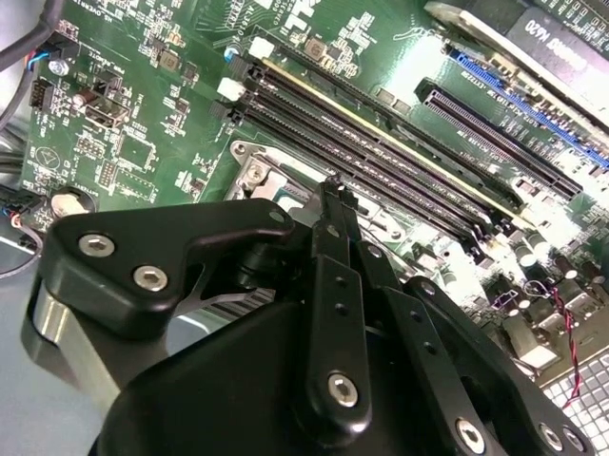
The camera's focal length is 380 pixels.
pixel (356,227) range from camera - 136mm
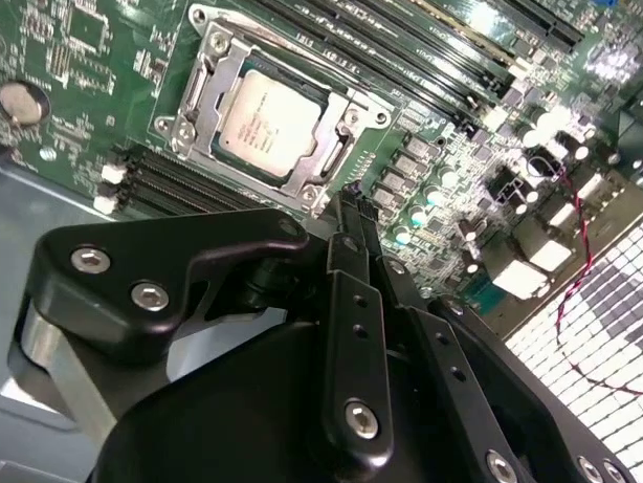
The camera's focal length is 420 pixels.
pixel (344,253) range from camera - 115mm
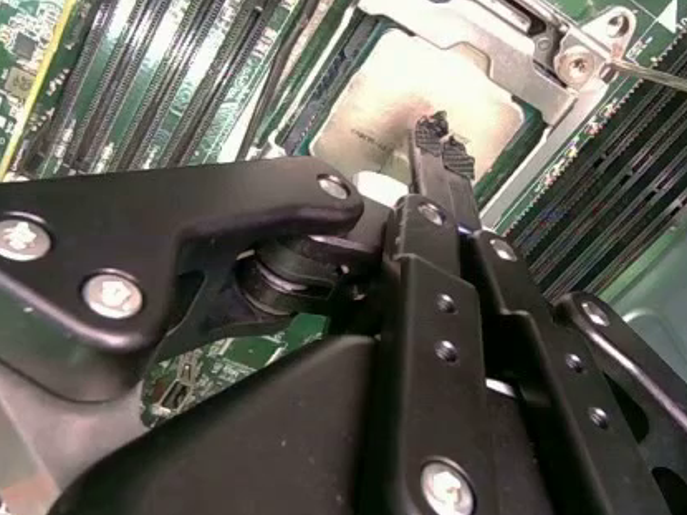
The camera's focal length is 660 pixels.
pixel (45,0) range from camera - 145mm
